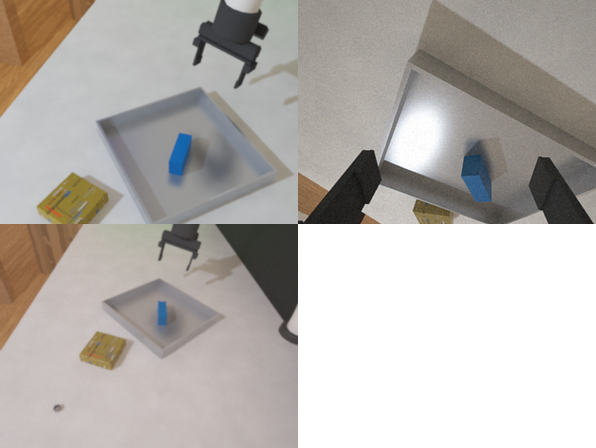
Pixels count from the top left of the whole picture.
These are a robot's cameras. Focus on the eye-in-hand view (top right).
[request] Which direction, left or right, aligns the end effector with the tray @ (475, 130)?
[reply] Right.
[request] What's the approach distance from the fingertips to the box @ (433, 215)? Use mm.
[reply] 144 millimetres.
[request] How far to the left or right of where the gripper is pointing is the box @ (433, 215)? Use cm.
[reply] 5.7 centimetres to the left.
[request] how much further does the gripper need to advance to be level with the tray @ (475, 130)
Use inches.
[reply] 4.1 inches.
